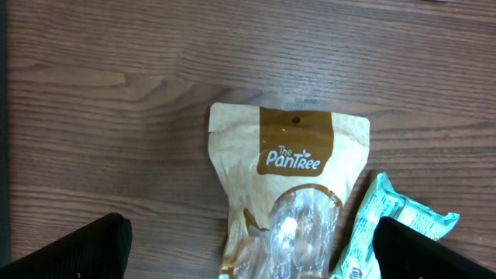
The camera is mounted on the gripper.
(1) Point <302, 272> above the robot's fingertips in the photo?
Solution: No.
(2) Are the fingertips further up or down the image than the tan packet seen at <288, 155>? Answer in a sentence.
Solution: The fingertips are further down in the image.
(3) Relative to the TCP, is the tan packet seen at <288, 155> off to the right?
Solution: Yes.
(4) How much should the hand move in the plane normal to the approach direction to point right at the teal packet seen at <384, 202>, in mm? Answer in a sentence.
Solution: Aligning the claw with the teal packet seen at <384, 202> in the gripper's frame takes 127 mm right and 82 mm down.
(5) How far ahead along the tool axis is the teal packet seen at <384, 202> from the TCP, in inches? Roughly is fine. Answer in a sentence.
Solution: Projected onto the approach axis, the distance from the fingertips to the teal packet seen at <384, 202> comes to 4 in.
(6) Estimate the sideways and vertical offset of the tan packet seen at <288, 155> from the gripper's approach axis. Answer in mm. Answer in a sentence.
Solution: To center the tan packet seen at <288, 155> on the tool axis, the gripper moves 35 mm right and 36 mm down.
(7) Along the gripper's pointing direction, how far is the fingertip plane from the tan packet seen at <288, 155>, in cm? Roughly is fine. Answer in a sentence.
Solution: The axial distance from the jaws to the tan packet seen at <288, 155> is 12 cm.
